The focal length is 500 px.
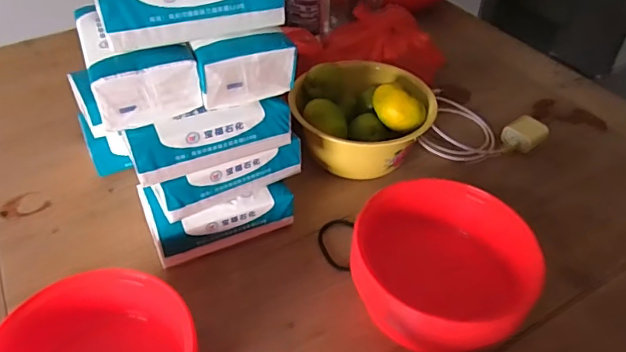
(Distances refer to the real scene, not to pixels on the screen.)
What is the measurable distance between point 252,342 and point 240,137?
0.20 metres

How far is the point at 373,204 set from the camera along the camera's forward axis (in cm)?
52.7

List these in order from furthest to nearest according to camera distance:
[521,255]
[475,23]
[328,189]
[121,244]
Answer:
[475,23]
[328,189]
[121,244]
[521,255]

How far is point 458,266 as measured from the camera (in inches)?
19.76

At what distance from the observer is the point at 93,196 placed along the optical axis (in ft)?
2.05

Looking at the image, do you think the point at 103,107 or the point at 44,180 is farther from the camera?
the point at 44,180

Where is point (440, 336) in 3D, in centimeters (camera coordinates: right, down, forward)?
(10.8, 13.7, 43.0)

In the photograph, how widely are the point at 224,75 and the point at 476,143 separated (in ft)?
1.37

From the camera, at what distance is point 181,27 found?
424mm

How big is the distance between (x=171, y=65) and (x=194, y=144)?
75 millimetres

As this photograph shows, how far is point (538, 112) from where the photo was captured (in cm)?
78.8

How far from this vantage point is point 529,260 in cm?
47.0

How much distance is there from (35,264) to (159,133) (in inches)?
9.80

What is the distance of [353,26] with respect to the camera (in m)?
0.81

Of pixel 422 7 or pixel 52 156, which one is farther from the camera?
pixel 422 7

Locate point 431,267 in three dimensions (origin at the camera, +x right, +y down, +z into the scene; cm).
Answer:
(12.0, 9.2, 51.0)

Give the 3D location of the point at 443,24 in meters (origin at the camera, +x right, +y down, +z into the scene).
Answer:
(0.250, -0.290, 0.968)

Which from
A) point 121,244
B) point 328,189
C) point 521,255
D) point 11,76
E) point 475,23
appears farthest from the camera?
point 475,23

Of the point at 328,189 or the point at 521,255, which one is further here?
the point at 328,189

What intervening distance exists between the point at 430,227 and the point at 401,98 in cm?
18.2

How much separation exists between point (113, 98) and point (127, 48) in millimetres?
44

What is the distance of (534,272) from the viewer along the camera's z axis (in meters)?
0.46

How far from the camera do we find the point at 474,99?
2.718ft
